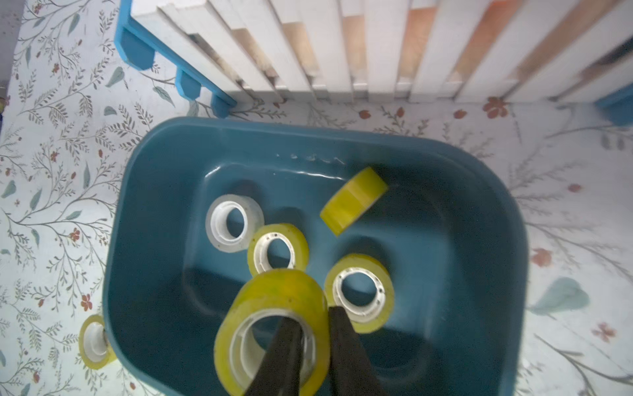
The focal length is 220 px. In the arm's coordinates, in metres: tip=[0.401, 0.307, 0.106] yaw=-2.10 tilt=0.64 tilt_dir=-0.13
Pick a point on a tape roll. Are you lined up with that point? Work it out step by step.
Tape roll: at (368, 316)
Where the gripper would land, going straight down: (314, 320)
Error right in the image ~ 0.018 m
Error up in the image ~ -0.023 m
Image right, in the arm's axes = (cos(yaw), sin(yaw)) = (cos(-2.10), sin(-2.10)) = (-0.505, -0.863)
Image up, in the arm's axes = (-sin(yaw), cos(yaw)) = (0.863, -0.505)
Move = error right * image right + error up * image up = 0.018 * (-0.505, -0.863) + (-0.023) * (0.863, -0.505) = (-0.029, -0.004) m
New position = tip + move = (0.401, 0.307) + (-0.029, -0.004) = (0.372, 0.303) m
Distance to move = sqrt((-0.029)**2 + (-0.004)**2) = 0.029 m
Lined up (within 0.02 m)? 0.029 >= 0.02, so no
